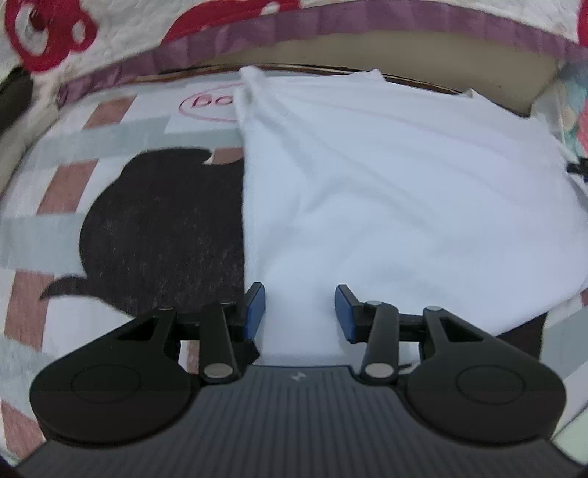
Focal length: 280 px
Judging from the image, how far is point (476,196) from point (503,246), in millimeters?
52 mm
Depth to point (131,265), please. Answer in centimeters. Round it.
17 cm
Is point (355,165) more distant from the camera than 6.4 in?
yes
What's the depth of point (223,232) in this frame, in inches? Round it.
8 in
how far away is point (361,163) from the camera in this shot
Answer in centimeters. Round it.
21 cm
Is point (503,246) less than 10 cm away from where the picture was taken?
no
